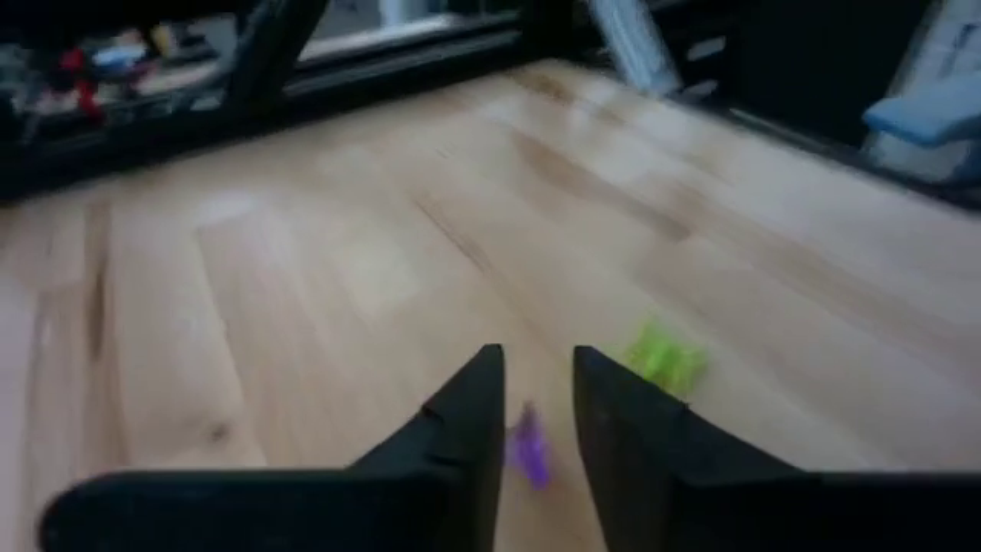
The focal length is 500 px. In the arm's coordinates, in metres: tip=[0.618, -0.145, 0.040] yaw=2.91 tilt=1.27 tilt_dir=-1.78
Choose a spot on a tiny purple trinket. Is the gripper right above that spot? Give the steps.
Tiny purple trinket: pixel (526, 439)
Going straight down, the gripper lands at: (542, 456)
Gap right in the image ≈ -0.004 m
Gap up in the image ≈ 0.004 m
Image right, in the arm's axes = (cos(yaw), sin(yaw)) = (cos(2.91), sin(2.91)) = (-0.973, 0.230)
Image up, in the arm's axes = (-sin(yaw), cos(yaw)) = (-0.230, -0.973)
Move = gap right × image right + gap up × image up = -0.004 × (-0.973, 0.230) + 0.004 × (-0.230, -0.973) = (0.003, -0.005) m
Goal = tip + move = (0.618, -0.145) + (0.003, -0.005) = (0.621, -0.150) m
Distance to move = √(0.003² + (-0.005)²) = 0.006 m
Lined up (within 0.02 m)? 0.006 < 0.02, so yes
